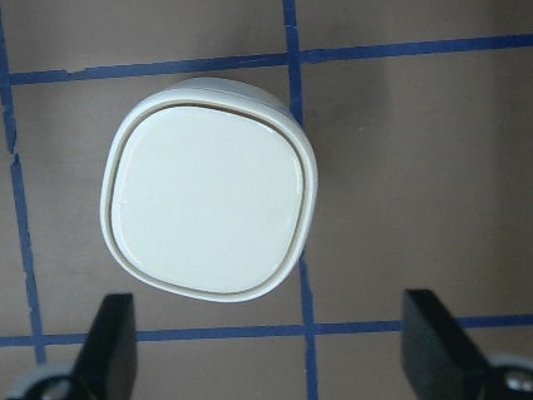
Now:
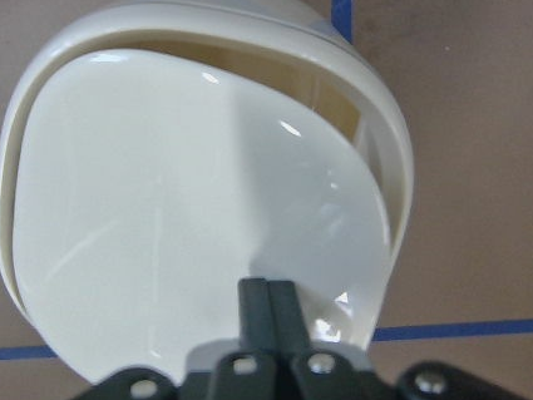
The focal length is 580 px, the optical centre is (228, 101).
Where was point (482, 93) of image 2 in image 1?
[385, 158]
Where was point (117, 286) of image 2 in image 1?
[163, 238]
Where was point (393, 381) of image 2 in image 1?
on the gripper
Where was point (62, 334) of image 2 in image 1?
[131, 267]
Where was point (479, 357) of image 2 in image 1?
[397, 349]
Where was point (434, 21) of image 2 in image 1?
[353, 112]
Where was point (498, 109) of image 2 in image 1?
[396, 169]
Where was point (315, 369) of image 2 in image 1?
on the gripper
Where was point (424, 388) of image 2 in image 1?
on the gripper
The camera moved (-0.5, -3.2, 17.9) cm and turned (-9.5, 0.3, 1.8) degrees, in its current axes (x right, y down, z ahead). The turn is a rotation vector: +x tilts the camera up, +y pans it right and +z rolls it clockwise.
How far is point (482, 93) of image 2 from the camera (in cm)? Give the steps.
Match in image 1: (385, 158)
Lens distortion: small
Corrected for the turn = (385, 158) rotated by (9.5, -0.3, -1.8) degrees = (382, 57)
Parallax in x = 382 - 482 = -100 px
Pixels from centre = 382 - 228 = 154 px
Depth = (focal length × move right - pixels from centre × move ahead) / parallax = (580 × (-0.5) - 154 × 17.9) / (-100) = (-290 - 2756.6) / (-100) = -3046.6 / (-100) = 30.5 cm
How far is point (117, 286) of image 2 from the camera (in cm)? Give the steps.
Match in image 1: (163, 238)
Lens distortion: small
Corrected for the turn = (163, 238) rotated by (9.5, -0.3, -1.8) degrees = (164, 141)
Parallax in y = 141 - 286 = -145 px
Pixels from centre = 141 - 101 = 40 px
Depth = (focal length × move down - pixels from centre × move ahead) / parallax = (580 × (-3.2) - 40 × 17.9) / (-145) = (-1856 - 716) / (-145) = -2572 / (-145) = 17.7 cm
